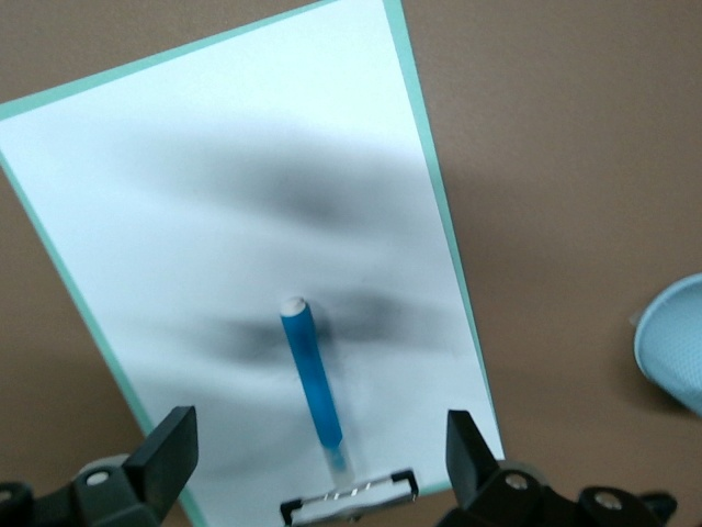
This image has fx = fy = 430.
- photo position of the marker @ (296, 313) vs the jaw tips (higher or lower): higher
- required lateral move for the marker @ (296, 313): left
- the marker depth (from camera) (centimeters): 23.9
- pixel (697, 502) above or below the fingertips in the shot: below
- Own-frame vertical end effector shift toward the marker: up
